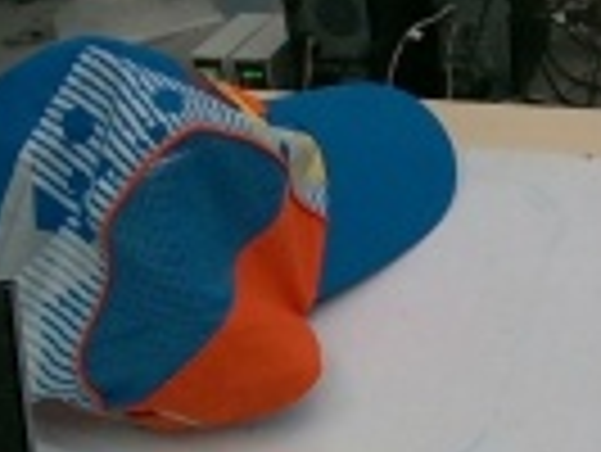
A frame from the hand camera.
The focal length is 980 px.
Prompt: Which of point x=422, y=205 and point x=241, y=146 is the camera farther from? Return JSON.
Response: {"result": "point x=422, y=205"}

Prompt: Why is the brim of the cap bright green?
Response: The brim is actually blue, not green.

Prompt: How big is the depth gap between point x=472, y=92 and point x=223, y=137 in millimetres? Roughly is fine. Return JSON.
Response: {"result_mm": 1536}

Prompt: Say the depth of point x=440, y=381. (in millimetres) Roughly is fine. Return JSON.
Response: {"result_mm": 327}

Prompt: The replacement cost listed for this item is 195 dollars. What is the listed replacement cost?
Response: 195 dollars

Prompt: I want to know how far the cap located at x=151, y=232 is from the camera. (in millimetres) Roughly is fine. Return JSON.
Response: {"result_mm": 299}

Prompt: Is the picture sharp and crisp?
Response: No, the picture looks soft and blurry, with little fine detail.

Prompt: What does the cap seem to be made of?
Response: It seems to be made of fabric, with a mesh-like panel on its side.

